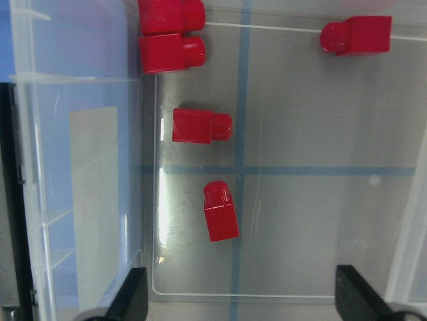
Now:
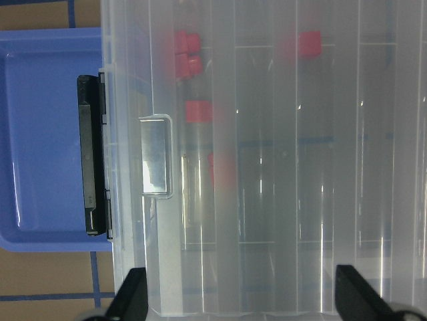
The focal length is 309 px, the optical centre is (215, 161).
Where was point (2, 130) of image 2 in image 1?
out of view
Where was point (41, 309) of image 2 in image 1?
out of view
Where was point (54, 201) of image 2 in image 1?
out of view
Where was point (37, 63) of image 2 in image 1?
out of view
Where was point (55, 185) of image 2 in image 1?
out of view
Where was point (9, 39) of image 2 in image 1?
out of view
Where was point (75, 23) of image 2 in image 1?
out of view
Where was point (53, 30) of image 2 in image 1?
out of view
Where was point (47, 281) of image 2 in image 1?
out of view
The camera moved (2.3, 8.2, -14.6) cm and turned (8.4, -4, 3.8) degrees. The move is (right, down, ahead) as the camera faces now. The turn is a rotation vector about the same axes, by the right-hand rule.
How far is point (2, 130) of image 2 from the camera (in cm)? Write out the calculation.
Same point in image 1: out of view, so can't triangulate
Estimated depth ≈ 47.0 cm
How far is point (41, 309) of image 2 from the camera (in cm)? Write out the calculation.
Same point in image 1: out of view, so can't triangulate
Estimated depth ≈ 50.6 cm
